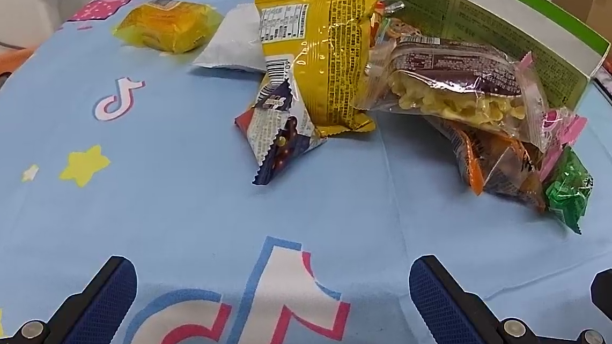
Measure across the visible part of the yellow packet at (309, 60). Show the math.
Actual size ~ 6.6 cm
Edge pixels: (266, 63), (368, 56)
Size in pixels = sqrt((368 - 266)**2 + (63 - 56)**2) = 102 px
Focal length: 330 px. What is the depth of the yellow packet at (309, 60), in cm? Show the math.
Distance from the camera = focal length * actual size / size in pixels = 330 * 6.6 / 102 = 21.4 cm
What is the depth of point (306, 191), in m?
0.19
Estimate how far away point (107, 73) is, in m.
0.29
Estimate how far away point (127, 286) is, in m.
0.10
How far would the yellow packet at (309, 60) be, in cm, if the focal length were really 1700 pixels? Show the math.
Distance from the camera = focal length * actual size / size in pixels = 1700 * 6.6 / 102 = 110.0 cm
